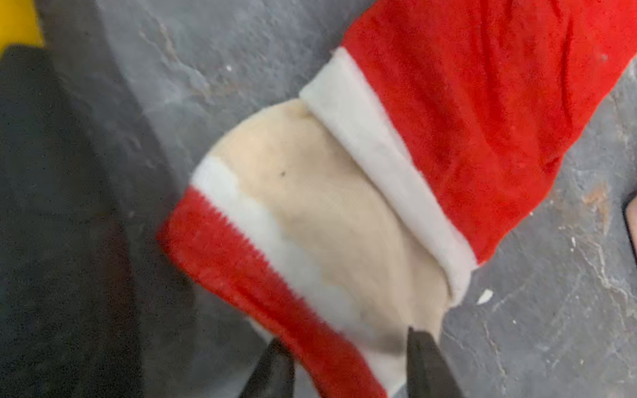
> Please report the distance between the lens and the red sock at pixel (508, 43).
Somewhere near 4 in.
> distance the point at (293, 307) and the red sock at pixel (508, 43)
Around 3 in, point to point.
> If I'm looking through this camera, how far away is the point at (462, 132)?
Roughly 4 in.
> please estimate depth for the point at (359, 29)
Maybe 3 in.
